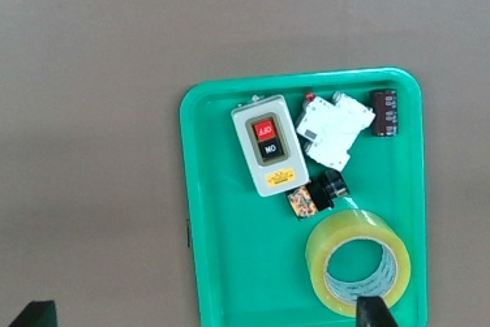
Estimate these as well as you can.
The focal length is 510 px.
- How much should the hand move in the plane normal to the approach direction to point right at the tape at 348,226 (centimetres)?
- 12.6 cm right, then 8.9 cm down
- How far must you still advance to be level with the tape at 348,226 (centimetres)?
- 37.9 cm
